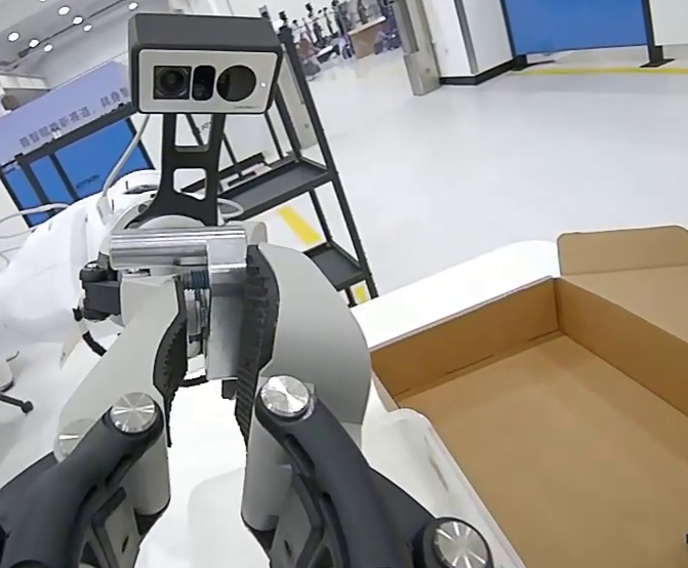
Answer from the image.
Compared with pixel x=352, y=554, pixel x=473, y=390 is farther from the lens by 46.9cm.
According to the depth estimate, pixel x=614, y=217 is 194.8cm from the camera.
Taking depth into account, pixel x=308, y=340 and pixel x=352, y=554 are 4.6cm apart.
